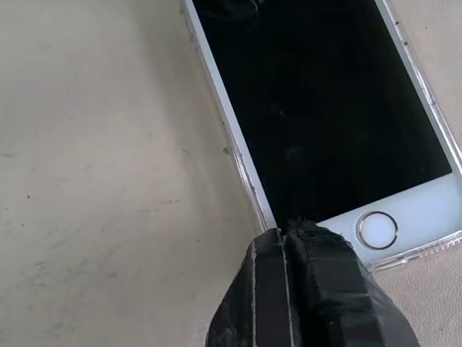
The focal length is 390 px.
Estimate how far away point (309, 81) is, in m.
0.112
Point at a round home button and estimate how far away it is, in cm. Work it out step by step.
Position in the image: (378, 229)
Endpoints: (357, 230), (397, 230)
Apparent span = 397 − 357 = 40 px
Actual span ≈ 1.0 cm
Distance from the camera = focal length × actual span ÷ apparent span = 390 × 1.0 ÷ 40 = 9.8 cm
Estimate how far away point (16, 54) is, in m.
0.124
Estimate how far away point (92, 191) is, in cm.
11.5
